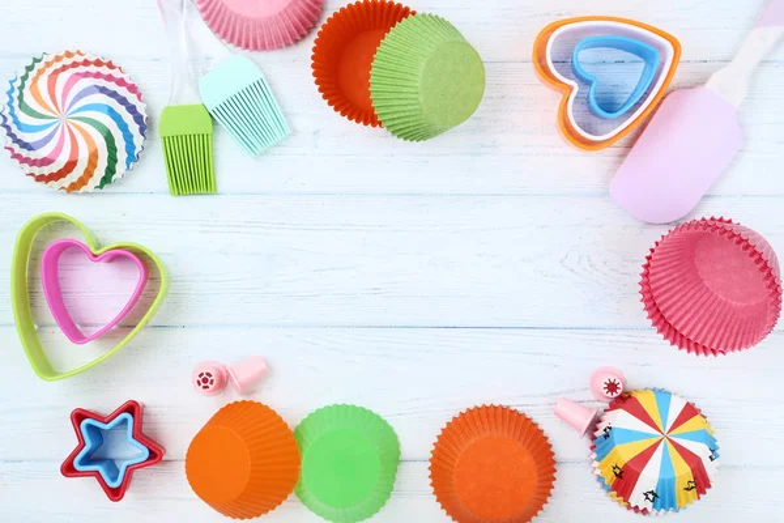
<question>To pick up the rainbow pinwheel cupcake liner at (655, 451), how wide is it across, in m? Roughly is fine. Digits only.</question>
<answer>0.07</answer>
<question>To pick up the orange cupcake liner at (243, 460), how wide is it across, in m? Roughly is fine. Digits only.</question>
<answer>0.06</answer>
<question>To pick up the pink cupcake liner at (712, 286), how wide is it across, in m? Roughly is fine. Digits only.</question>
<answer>0.07</answer>
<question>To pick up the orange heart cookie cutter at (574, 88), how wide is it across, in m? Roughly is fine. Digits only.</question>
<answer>0.07</answer>
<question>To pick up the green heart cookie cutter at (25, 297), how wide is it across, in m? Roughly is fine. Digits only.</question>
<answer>0.08</answer>
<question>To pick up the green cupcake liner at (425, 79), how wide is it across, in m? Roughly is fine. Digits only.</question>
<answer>0.07</answer>
